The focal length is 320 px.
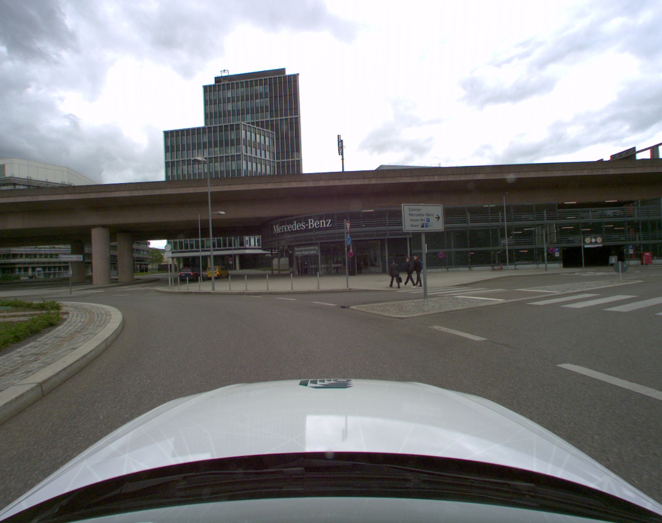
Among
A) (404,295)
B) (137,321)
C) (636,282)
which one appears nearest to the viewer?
(137,321)

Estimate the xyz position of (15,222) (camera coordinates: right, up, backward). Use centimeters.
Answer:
(-4181, 511, -4085)

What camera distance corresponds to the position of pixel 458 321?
7.91 m

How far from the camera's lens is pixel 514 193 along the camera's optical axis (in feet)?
134

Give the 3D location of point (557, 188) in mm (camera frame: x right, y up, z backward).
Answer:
(28231, 9061, -40935)

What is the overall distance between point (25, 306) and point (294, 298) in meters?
11.1

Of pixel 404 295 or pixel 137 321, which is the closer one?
pixel 137 321

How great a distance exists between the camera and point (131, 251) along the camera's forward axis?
46.5 m

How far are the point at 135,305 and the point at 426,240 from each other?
28.7 m

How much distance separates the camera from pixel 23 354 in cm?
516

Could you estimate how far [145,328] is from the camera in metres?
8.03

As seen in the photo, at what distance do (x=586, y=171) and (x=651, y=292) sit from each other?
3222cm

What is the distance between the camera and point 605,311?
850 cm

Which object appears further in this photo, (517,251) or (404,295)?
(517,251)

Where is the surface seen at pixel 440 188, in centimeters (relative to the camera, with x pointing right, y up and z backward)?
(1345, 895, -3991)

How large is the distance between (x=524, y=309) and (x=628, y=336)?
338 cm

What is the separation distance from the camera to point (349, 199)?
4042 cm

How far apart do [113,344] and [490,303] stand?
34.3 feet

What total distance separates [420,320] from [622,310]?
5203 millimetres

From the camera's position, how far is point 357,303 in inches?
484

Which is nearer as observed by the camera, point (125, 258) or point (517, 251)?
point (517, 251)

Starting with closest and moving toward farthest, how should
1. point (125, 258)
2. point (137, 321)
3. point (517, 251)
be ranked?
1. point (137, 321)
2. point (517, 251)
3. point (125, 258)

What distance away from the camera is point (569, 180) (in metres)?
39.5
